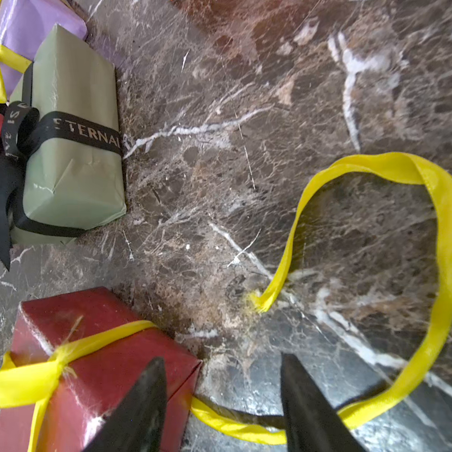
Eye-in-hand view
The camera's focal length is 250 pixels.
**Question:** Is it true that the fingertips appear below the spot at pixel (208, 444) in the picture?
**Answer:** No.

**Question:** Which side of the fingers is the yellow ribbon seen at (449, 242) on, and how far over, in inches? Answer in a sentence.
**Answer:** To line the gripper up with the yellow ribbon seen at (449, 242), it needs to move 3.7 inches to the right.

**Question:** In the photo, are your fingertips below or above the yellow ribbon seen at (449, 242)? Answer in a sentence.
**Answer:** The fingertips appear below the yellow ribbon seen at (449, 242) in the photo.

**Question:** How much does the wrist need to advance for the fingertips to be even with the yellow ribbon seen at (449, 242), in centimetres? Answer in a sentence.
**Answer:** The forward distance from the fingertips along the gripper's pointing direction to the yellow ribbon seen at (449, 242) is 2.9 centimetres.

